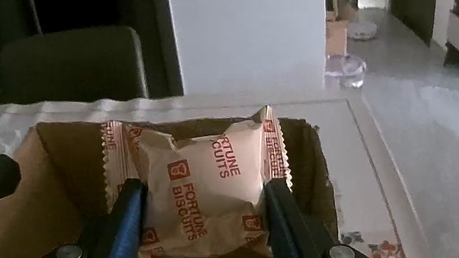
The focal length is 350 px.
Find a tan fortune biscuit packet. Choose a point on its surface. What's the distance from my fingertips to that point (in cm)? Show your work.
Where the fingertips would meet: pixel (208, 189), depth ≈ 12.9 cm
Tan fortune biscuit packet: pixel (204, 207), depth ≈ 10.9 cm
Forward = object depth − fingertip depth = 10.9 − 12.9 = -2.0 cm
Right of the fingertips ≈ -0.1 cm
Down from the fingertips ≈ 0.1 cm
Straight-line distance = √(forward² + right² + down²) = √((-2.0)² + (-0.1)² + 0.1²) = 2.0 cm
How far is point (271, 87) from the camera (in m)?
1.436
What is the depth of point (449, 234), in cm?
98.2
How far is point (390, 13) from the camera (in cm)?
299.0
